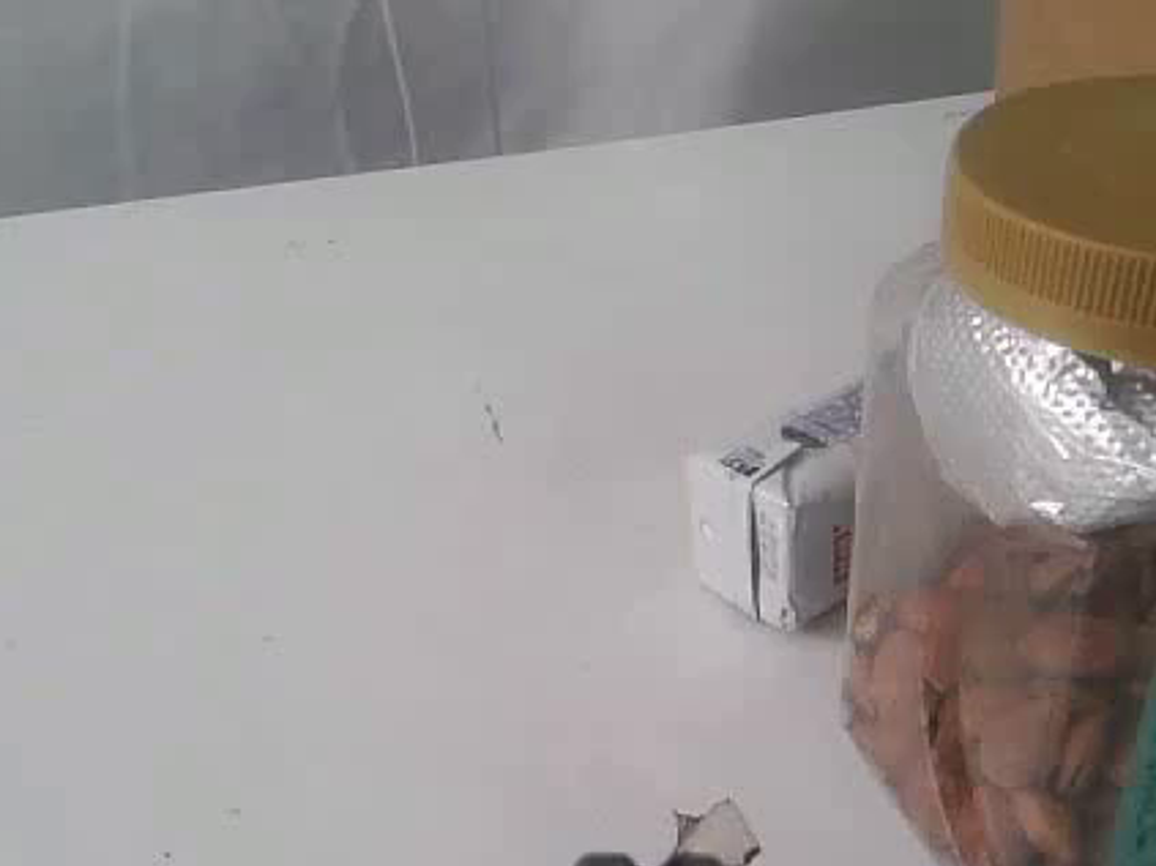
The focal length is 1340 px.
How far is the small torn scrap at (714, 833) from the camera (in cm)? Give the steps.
Actual size ≈ 1.9 cm
Opposite edges: (676, 833), (755, 833)
Apparent size = 755 - 676 = 79 px
Depth = focal length · actual size / apparent size = 1340 · 1.9 / 79 = 32.2 cm
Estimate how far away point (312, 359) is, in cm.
52.6
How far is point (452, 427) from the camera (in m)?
0.480
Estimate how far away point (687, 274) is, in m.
0.583
